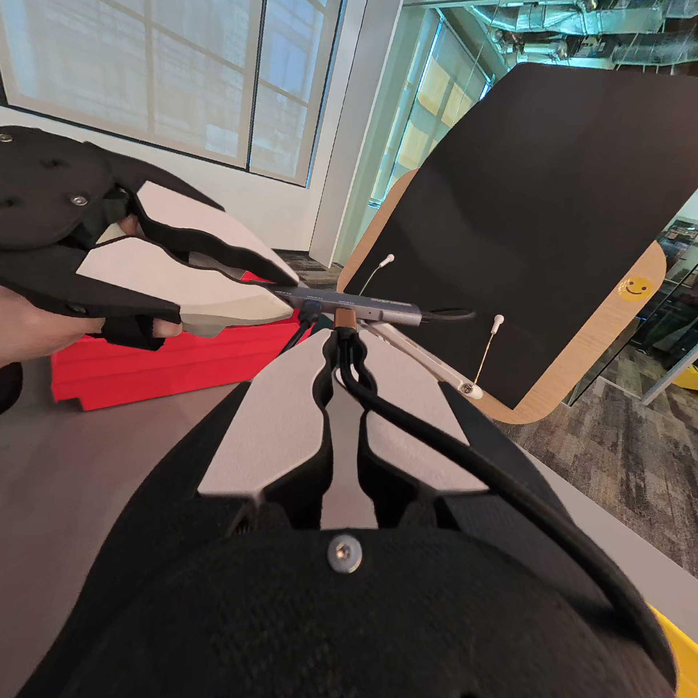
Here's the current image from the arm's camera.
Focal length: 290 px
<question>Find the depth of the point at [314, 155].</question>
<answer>Somewhere near 312.2 centimeters.</answer>
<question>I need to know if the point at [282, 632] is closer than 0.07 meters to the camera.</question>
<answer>Yep</answer>
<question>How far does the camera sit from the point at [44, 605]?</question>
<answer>The point at [44, 605] sits about 20.0 centimeters away.</answer>
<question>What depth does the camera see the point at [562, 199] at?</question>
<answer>It's about 33.8 centimeters away.</answer>
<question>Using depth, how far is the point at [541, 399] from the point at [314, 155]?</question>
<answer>Around 356.6 centimeters.</answer>
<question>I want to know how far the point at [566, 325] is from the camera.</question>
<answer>Its depth is about 31.0 centimeters.</answer>
